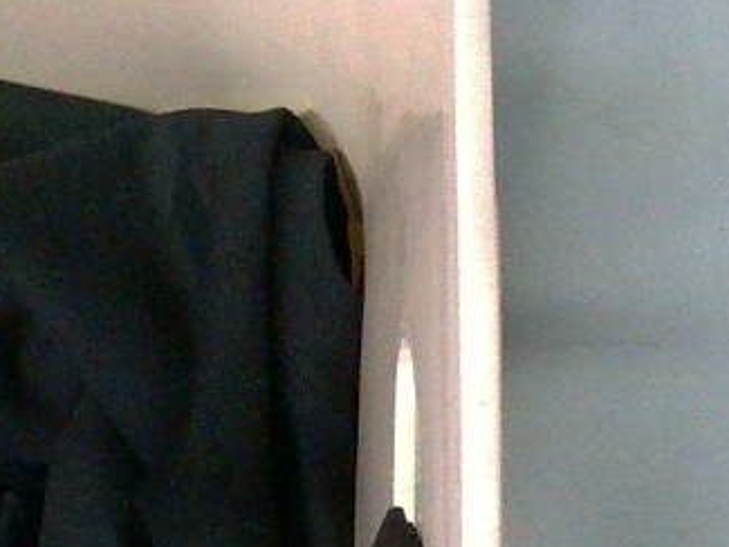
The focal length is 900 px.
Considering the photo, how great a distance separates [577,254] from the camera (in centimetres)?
36.3

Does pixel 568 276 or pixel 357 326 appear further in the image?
pixel 568 276

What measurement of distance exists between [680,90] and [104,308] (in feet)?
0.877

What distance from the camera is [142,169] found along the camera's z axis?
219mm

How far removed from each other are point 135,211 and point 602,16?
0.788 ft

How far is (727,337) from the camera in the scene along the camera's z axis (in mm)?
361

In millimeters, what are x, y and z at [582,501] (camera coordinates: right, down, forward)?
(86, 90, 350)

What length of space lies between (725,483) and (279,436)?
23.0cm

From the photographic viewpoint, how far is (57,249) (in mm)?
209

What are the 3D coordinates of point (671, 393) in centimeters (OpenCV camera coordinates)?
(12.2, 4.8, 35.7)

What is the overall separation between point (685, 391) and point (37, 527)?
254 mm

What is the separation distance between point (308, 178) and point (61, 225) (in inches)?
2.37

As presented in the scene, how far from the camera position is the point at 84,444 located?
203mm

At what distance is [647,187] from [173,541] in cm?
25.5

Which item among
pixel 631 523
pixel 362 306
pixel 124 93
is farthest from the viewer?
pixel 631 523

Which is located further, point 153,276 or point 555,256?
point 555,256

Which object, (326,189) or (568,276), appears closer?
(326,189)

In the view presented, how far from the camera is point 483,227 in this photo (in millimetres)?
75

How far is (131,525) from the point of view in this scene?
7.54 inches

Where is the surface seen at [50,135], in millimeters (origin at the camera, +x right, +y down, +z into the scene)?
(-82, -36, 233)

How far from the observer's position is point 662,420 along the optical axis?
356 mm

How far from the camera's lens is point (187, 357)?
0.665ft

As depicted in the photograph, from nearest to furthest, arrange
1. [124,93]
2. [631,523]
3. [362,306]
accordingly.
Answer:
[362,306]
[124,93]
[631,523]
